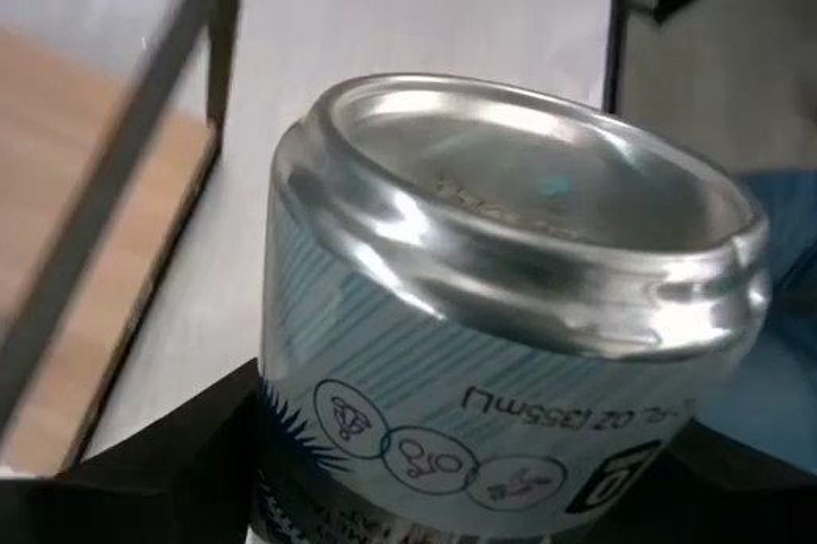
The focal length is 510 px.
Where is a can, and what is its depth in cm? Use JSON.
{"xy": [486, 347], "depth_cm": 5.3}
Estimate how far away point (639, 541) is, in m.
0.070
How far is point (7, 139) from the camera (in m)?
0.251
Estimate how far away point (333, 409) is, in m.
0.065
